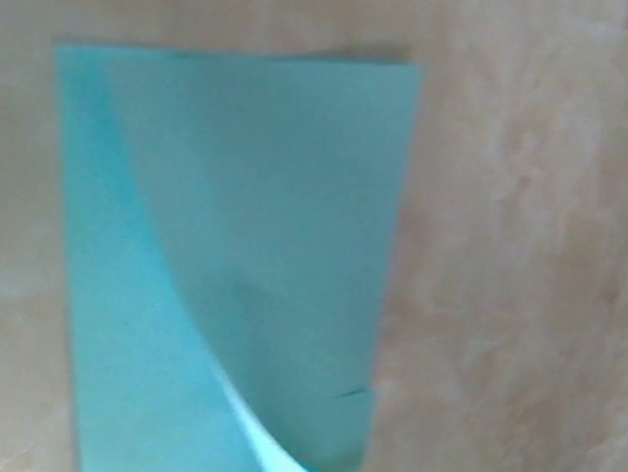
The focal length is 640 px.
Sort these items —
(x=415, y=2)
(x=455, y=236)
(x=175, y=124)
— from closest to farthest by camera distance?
1. (x=175, y=124)
2. (x=415, y=2)
3. (x=455, y=236)

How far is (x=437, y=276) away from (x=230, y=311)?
0.285ft

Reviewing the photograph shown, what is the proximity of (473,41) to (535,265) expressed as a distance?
0.11 meters

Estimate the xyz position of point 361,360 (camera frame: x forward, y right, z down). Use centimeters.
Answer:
(20.5, 1.5, 4.0)

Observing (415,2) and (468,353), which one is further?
(468,353)

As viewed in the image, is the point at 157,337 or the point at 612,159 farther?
the point at 612,159

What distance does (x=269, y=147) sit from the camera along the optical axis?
15.6 cm

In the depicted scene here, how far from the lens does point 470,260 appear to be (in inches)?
9.13

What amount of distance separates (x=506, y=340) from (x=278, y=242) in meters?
0.14

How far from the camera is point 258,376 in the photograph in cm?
17.5

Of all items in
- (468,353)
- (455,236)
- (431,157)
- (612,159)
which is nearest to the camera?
(431,157)

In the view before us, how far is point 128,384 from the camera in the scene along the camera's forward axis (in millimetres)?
146

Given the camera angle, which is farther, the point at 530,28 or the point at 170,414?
the point at 530,28

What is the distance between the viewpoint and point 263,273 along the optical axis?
0.544 feet

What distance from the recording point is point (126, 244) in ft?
0.45

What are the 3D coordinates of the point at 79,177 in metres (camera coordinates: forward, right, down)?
(0.125, -0.046, -0.011)

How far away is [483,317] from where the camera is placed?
0.824 feet

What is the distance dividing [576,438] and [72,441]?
1.032ft

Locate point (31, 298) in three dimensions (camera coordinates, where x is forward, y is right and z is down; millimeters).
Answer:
(125, -56, 12)

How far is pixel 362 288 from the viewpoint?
195mm

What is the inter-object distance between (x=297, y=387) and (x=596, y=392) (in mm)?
248

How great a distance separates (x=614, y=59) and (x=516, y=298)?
0.10 meters

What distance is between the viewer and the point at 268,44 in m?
0.15
